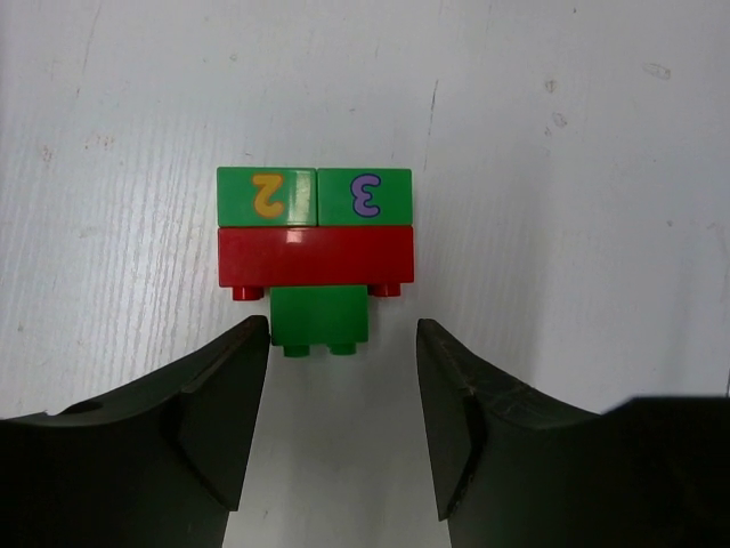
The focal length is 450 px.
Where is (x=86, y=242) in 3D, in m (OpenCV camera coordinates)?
(-0.101, -0.013, 0.165)

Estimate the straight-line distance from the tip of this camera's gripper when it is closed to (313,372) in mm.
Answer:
36

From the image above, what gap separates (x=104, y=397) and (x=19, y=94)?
0.142 metres

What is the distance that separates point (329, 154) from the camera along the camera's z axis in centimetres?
17.8

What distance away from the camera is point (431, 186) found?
18.3cm

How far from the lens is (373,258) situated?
14.9cm

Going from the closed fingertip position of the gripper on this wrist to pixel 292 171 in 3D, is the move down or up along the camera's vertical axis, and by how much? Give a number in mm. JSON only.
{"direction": "up", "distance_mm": 51}

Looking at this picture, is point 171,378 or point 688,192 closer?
point 171,378

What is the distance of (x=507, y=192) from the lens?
188mm

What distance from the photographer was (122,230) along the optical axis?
6.58 inches

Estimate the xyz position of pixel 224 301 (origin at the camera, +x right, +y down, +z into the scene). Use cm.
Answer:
(-5.1, 0.9, 17.2)

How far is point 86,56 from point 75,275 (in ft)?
0.269

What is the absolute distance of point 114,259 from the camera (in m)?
0.167

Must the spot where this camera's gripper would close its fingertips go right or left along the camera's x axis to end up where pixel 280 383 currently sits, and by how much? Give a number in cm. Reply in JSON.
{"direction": "left", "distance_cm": 2.4}

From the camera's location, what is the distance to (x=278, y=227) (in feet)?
0.476

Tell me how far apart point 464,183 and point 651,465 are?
161mm

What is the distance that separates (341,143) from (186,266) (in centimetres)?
7.7

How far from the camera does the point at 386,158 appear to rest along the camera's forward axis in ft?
0.593

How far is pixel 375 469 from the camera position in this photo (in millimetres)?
180

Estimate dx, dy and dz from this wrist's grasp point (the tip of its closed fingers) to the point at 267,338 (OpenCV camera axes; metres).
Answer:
(-0.025, 0.004, 0.003)

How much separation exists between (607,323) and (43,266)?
228 millimetres

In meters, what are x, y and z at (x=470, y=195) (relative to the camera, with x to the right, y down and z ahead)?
(0.047, -0.034, 0.185)

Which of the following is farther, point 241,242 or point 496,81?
point 496,81

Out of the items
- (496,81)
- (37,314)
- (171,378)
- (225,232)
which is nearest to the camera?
(171,378)

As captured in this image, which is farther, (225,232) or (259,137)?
(259,137)

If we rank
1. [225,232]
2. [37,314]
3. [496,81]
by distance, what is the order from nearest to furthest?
[225,232] < [37,314] < [496,81]

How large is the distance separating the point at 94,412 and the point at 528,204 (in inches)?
6.80
